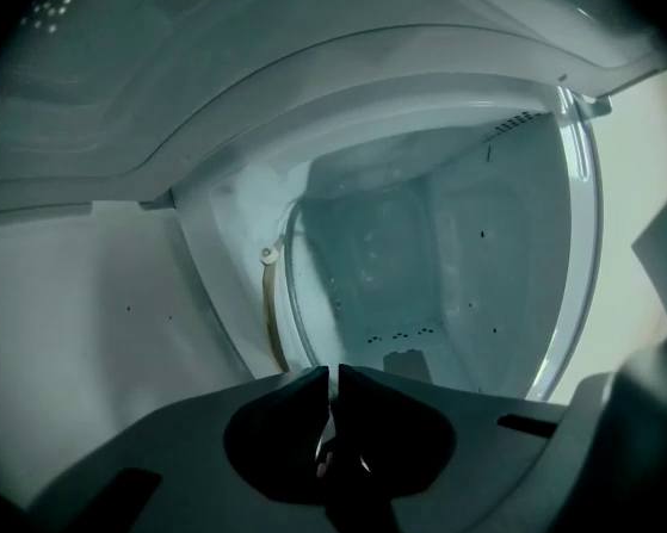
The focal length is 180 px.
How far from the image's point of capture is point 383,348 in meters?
0.321

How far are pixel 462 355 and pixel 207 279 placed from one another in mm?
347

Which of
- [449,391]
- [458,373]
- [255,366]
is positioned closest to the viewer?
[449,391]

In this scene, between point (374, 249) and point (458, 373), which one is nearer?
point (458, 373)

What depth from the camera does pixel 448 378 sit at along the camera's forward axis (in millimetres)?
216

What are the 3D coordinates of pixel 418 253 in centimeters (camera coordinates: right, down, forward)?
(15.6, -2.5, 31.5)

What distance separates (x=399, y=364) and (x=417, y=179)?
30.7 cm

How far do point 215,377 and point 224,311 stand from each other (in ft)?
0.219

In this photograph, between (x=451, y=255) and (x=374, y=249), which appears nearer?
(x=451, y=255)

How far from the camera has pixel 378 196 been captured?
29.5 centimetres

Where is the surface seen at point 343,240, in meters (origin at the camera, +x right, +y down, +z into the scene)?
(0.017, -0.047, 0.320)

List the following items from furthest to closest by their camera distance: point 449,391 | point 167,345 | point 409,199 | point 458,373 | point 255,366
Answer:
point 409,199 → point 458,373 → point 255,366 → point 167,345 → point 449,391

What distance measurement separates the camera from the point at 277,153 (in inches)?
2.90

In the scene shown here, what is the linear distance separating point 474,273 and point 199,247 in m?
0.292

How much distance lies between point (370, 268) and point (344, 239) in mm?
75

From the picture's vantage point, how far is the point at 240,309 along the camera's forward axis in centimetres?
9.6

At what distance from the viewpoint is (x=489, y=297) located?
0.181 m

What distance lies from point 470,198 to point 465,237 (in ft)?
0.189

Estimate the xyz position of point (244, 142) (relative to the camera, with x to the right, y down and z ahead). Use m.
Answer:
(-0.037, -0.052, 0.062)

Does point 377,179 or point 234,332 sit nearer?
point 234,332

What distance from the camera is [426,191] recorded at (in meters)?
0.259

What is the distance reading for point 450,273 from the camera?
266 mm

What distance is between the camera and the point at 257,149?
6.8cm
